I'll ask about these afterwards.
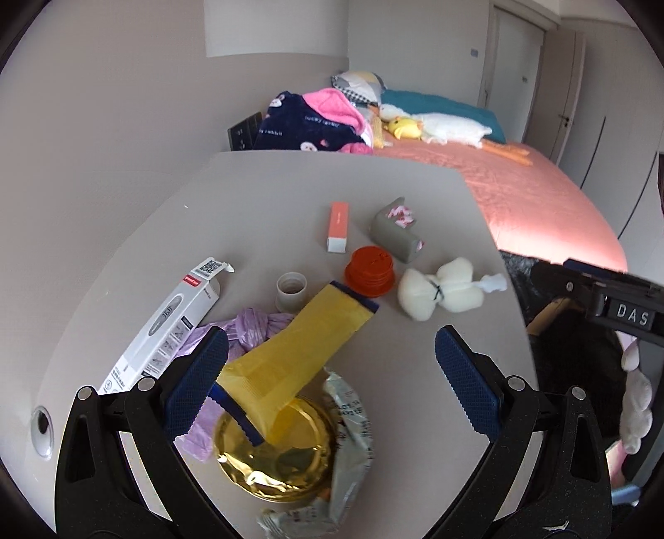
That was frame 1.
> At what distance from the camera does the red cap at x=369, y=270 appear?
0.203 m
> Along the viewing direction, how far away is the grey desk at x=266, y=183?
0.367 m
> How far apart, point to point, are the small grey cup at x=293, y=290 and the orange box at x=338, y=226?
0.088 m
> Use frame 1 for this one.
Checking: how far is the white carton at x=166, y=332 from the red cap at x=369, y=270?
0.167 m
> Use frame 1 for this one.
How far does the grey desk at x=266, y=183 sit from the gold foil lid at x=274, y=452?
0.351 m
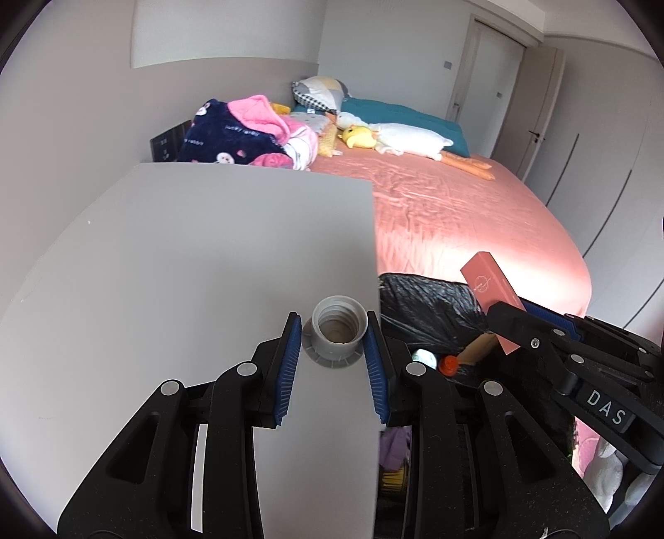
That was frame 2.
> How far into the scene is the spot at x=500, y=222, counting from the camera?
1.023 m
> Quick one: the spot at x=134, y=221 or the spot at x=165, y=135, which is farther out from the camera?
The spot at x=165, y=135
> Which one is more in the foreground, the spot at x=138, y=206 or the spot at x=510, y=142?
The spot at x=138, y=206
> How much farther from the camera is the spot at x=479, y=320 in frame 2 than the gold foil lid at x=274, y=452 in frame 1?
0.308 m
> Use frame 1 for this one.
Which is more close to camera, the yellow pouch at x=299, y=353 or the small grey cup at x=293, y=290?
The yellow pouch
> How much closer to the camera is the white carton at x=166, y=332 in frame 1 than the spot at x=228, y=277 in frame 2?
0.077 m
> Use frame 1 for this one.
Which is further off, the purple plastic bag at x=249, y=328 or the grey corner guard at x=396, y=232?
The grey corner guard
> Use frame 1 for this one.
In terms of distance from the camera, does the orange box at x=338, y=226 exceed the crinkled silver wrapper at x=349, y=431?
Yes
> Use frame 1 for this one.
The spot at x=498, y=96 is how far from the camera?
2.770 m
